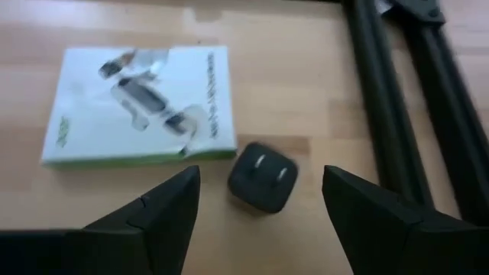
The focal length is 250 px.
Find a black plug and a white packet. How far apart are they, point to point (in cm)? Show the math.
Black plug: pixel (263, 186), depth ~ 14.7 cm
White packet: pixel (141, 106), depth ~ 16.8 cm
Gap across the image ~ 9.4 cm
Depth gap = 16.8 - 14.7 = 2.1 cm
Straight-line distance = sqrt(gap across the image**2 + depth gap**2) = sqrt(9.4**2 + 2.1**2) = 9.6 cm
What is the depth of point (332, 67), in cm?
21.4
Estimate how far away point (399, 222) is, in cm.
6.1
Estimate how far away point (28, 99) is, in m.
0.179
